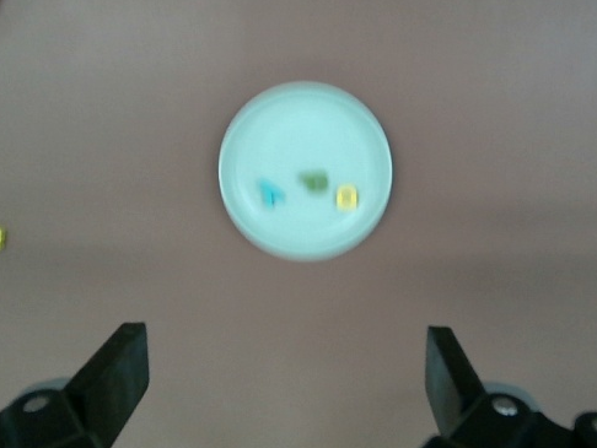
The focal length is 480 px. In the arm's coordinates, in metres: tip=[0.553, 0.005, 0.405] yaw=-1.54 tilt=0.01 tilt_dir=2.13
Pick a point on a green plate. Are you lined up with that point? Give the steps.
Green plate: at (304, 161)
Going straight down, the gripper lands at: (313, 173)
Gap right in the picture: about -0.011 m
Gap up in the picture: about 0.014 m
Picture right, in the arm's axes = (cos(yaw), sin(yaw)) = (cos(-1.54), sin(-1.54)) = (0.031, -1.000)
Picture up, in the arm's axes = (-sin(yaw), cos(yaw)) = (1.000, 0.031)
Move = gap right * picture right + gap up * picture up = -0.011 * (0.031, -1.000) + 0.014 * (1.000, 0.031) = (0.014, 0.011) m
Goal = tip + move = (0.553, 0.005) + (0.014, 0.011) = (0.567, 0.016) m
Distance to move = sqrt(0.014^2 + 0.011^2) = 0.018 m
Lined up (within 0.02 m)? 0.018 < 0.02, so yes
